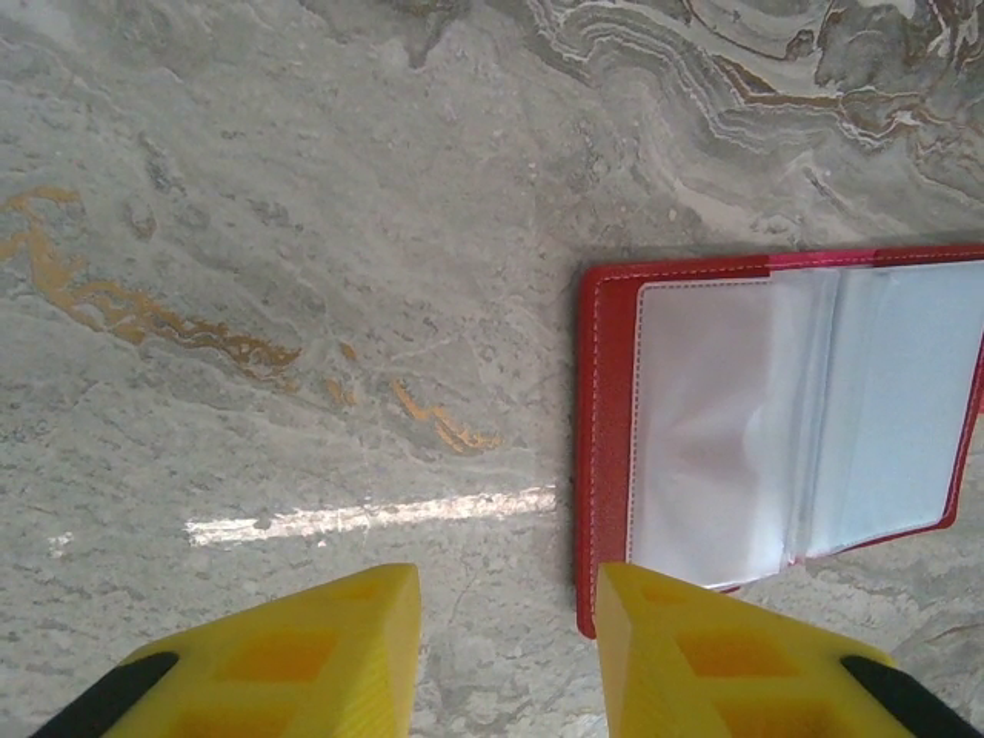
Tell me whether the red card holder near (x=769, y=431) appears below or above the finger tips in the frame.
Above.
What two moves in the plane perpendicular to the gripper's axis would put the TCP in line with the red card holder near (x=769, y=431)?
Right: 77 millimetres and down: 21 millimetres.
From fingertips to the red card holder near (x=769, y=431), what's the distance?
115 millimetres.
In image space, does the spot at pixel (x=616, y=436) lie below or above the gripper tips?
Above.
